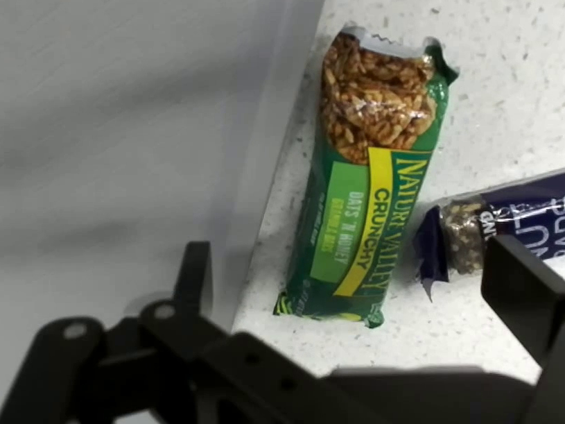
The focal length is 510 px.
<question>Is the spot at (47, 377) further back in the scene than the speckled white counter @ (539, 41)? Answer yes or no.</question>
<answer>no</answer>
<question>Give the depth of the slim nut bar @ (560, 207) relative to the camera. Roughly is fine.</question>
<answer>about 0.20 meters</answer>
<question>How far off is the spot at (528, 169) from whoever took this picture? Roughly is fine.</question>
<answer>about 0.21 meters</answer>
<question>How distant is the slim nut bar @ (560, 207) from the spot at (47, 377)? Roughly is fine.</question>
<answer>about 0.18 meters</answer>
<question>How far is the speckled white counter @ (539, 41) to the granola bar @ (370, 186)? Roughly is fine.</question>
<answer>about 0.08 meters</answer>
